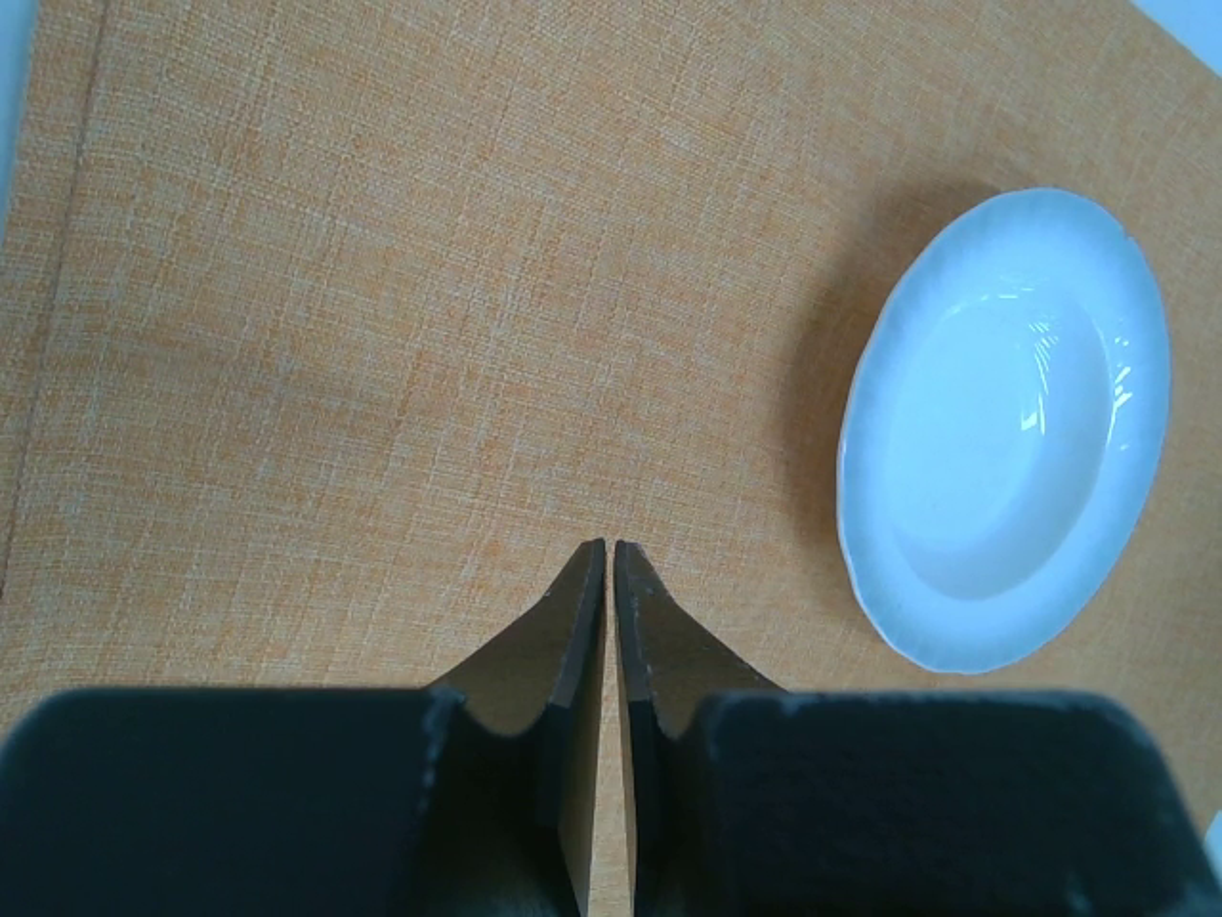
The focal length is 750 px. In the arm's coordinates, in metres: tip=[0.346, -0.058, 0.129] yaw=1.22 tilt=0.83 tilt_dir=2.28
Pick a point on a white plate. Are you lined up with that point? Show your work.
White plate: pixel (1012, 396)
Going straight down, the gripper lands at: (462, 475)
Error right in the picture ~ 0.256 m
Error up in the picture ~ 0.015 m
Picture right, in the arm's axes = (cos(yaw), sin(yaw)) = (cos(1.22), sin(1.22)) = (0.344, 0.939)
Picture up, in the arm's axes = (-sin(yaw), cos(yaw)) = (-0.939, 0.344)
Move = error right * picture right + error up * picture up = 0.256 * (0.344, 0.939) + 0.015 * (-0.939, 0.344) = (0.074, 0.246) m
Target = tip + move = (0.346, -0.058) + (0.074, 0.246) = (0.420, 0.188) m
Distance to move = sqrt(0.074**2 + 0.246**2) = 0.257 m
Lined up (within 0.02 m)? 0.257 >= 0.02, so no
